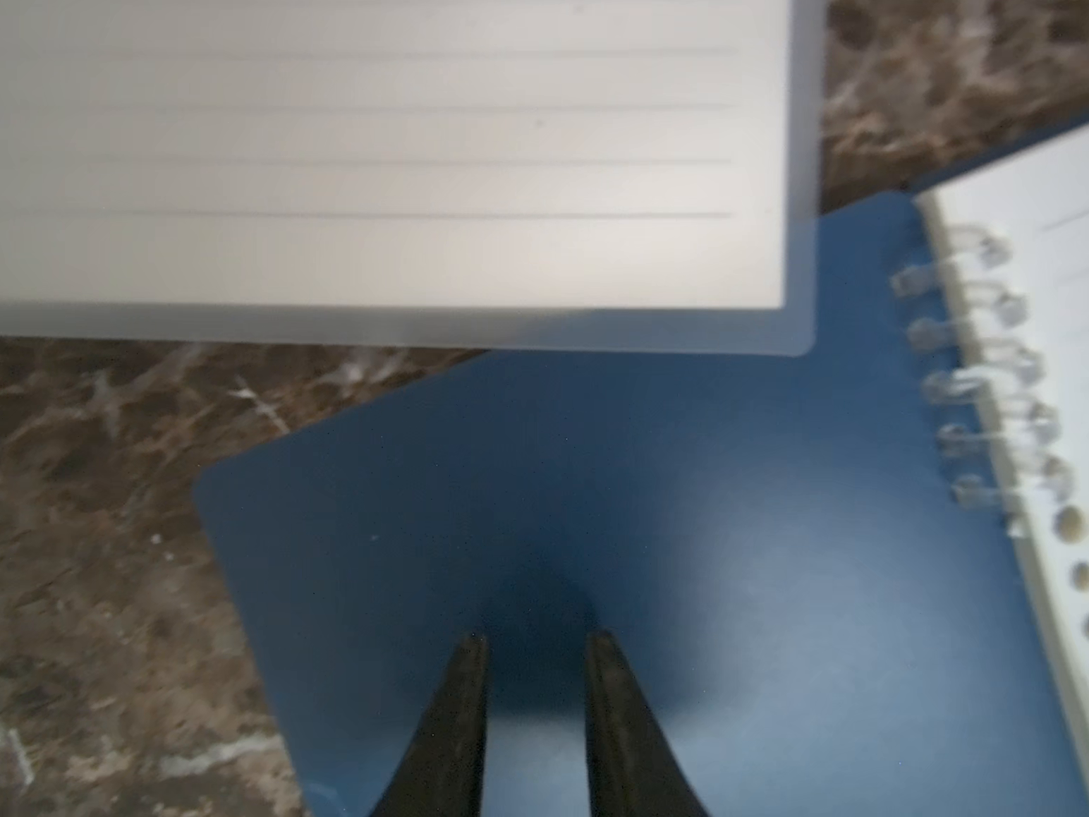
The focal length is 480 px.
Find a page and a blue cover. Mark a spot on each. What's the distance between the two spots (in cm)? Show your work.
Page: pixel (419, 139), depth ≈ 8.6 cm
Blue cover: pixel (705, 504), depth ≈ 9.3 cm
Difference in the image plane ≈ 8.3 cm
Depth difference = 9.3 − 8.6 = 0.7 cm
Straight-line distance = √(difference in the image plane² + depth difference²) = √(8.3² + 0.7²) = 8.3 cm
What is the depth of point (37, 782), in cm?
10.5
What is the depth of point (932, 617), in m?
0.094
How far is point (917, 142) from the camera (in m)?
0.088
